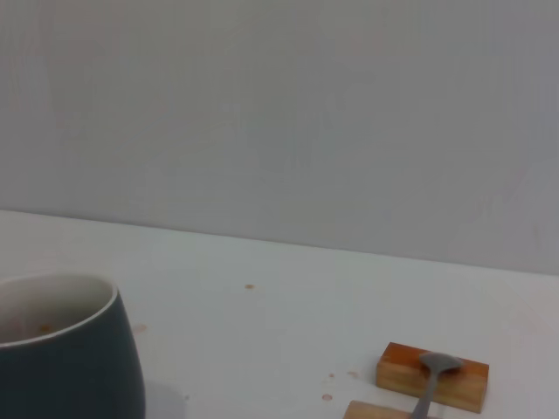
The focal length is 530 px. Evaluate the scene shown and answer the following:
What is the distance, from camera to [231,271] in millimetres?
505

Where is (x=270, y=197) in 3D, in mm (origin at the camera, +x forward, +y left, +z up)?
(556, 16, 14)

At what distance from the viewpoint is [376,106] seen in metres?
0.479

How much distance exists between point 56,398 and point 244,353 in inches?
6.30

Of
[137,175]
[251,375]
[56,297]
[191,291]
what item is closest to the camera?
[56,297]

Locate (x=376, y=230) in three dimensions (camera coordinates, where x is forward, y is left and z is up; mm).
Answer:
(523, -90, -20)

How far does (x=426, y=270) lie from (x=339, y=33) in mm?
230

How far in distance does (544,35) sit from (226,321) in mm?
331

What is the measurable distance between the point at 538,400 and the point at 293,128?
314 mm

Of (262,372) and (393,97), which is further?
(393,97)

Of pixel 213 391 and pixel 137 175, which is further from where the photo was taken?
pixel 137 175

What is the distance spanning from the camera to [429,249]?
50.9 cm

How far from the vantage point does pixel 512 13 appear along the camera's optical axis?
16.33 inches

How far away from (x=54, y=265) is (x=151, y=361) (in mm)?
224

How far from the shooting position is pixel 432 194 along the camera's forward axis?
489 millimetres

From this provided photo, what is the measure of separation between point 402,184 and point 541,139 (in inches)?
4.76

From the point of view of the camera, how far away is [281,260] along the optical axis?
0.527 m

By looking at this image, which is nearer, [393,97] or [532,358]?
[532,358]

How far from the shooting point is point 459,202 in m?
0.482

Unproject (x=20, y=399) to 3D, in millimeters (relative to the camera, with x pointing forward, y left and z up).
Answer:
(219, 109, -78)

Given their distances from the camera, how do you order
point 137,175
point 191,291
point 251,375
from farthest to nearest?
point 137,175
point 191,291
point 251,375

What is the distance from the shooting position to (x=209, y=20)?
51.0 centimetres

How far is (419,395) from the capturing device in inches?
12.34
